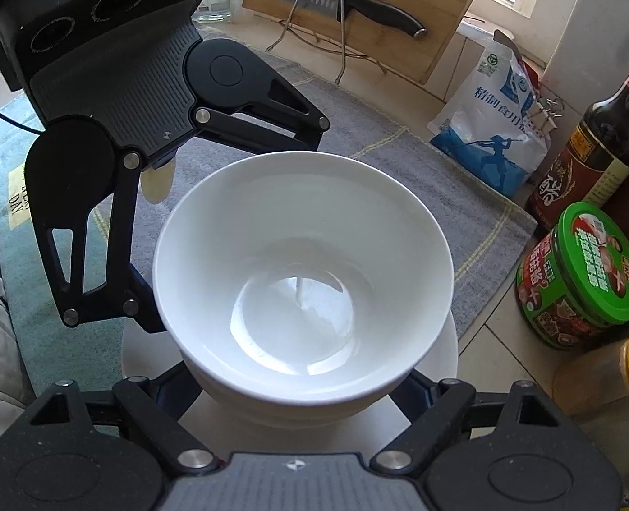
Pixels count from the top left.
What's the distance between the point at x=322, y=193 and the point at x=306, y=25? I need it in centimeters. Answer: About 39.3 cm.
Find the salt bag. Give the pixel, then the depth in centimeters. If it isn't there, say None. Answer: x=491, y=124, 29.4 cm
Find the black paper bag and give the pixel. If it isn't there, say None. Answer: None
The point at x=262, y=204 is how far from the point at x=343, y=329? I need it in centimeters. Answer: About 6.2 cm.
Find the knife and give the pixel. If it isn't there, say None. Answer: x=365, y=6
